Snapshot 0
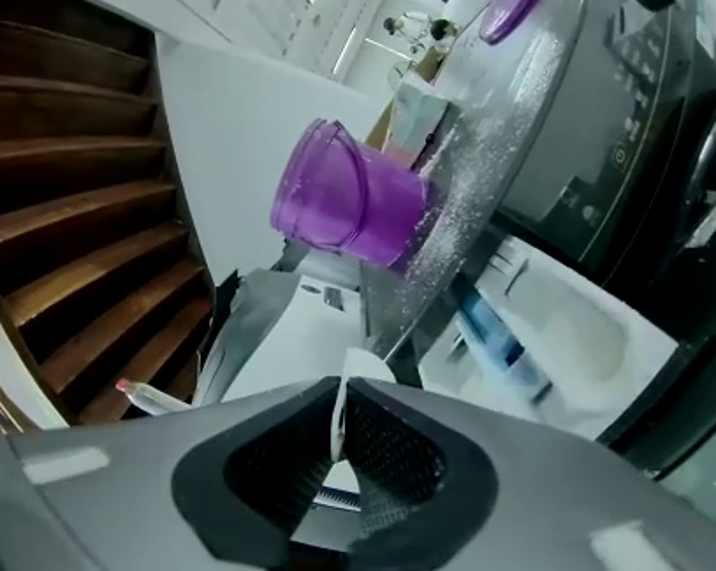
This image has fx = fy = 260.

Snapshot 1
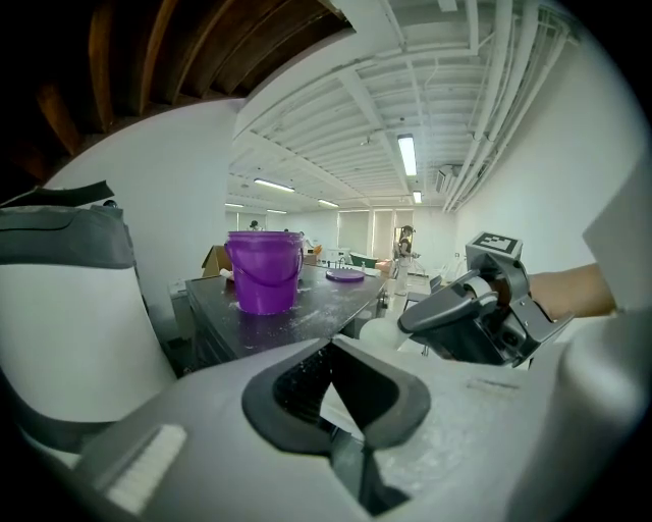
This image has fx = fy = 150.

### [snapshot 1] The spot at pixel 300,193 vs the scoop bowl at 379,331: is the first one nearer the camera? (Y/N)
N

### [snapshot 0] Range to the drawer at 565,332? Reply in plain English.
15.7 centimetres.

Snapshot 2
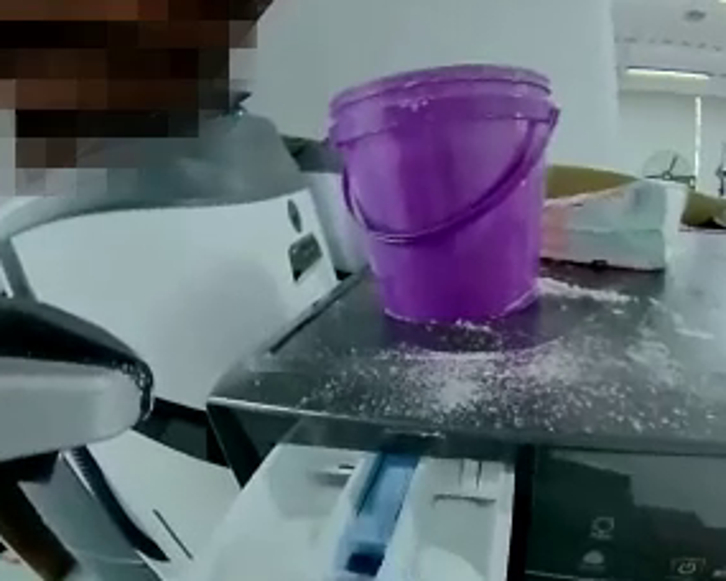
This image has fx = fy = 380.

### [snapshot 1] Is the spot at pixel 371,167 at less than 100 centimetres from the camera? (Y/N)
N

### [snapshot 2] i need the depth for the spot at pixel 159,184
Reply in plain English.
The spot at pixel 159,184 sits about 43.0 centimetres away.

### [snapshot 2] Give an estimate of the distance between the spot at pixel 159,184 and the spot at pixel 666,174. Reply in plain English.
About 590.8 centimetres, straight-line.

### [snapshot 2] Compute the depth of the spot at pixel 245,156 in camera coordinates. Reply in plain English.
Depth: 53.5 centimetres.

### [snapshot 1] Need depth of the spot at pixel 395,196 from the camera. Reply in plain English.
Depth: 398.3 centimetres.

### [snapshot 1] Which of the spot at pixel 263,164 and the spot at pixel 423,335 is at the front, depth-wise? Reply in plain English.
The closer one is the spot at pixel 423,335.

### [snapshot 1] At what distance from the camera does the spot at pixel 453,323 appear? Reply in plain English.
12.3 centimetres.

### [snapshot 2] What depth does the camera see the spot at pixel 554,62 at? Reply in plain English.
I'd say 122.9 centimetres.

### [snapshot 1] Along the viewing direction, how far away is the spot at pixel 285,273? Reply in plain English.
It's roughly 29.5 centimetres from the lens.

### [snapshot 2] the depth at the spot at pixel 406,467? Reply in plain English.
Its depth is about 21.2 centimetres.

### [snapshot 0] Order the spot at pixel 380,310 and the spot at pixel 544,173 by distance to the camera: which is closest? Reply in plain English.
The spot at pixel 544,173 is closer.

